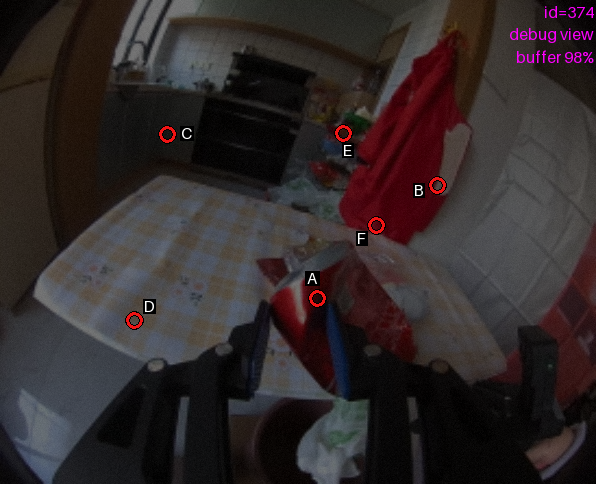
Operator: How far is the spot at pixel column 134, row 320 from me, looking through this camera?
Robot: ~26.2 cm.
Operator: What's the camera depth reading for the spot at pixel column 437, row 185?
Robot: ~67.2 cm.
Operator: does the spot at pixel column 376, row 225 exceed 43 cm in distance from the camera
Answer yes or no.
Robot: Yes.
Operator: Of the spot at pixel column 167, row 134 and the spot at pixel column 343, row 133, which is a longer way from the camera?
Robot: The spot at pixel column 167, row 134.
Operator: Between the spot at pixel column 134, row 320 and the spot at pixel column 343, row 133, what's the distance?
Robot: ~146.5 cm.
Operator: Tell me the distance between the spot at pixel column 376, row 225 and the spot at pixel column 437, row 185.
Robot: ~27.5 cm.
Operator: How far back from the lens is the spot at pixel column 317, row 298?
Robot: ~11.3 cm.
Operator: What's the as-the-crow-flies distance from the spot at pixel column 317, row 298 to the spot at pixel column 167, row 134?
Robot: ~226.4 cm.
